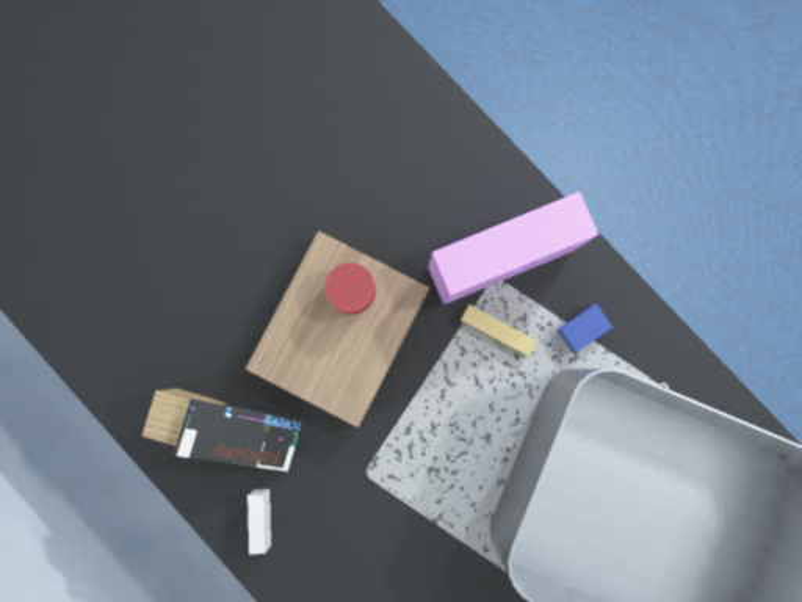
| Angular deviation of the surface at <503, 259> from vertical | 90° |
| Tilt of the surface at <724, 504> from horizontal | 0° |
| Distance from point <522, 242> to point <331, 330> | 209 mm |
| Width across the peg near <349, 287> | 48 mm |
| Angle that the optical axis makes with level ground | 85° |
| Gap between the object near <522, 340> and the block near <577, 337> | 26 mm |
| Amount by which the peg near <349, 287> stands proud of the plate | 38 mm |
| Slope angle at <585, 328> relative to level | 0° |
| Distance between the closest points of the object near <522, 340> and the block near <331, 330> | 44 mm |
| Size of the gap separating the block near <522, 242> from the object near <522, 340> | 11 mm |
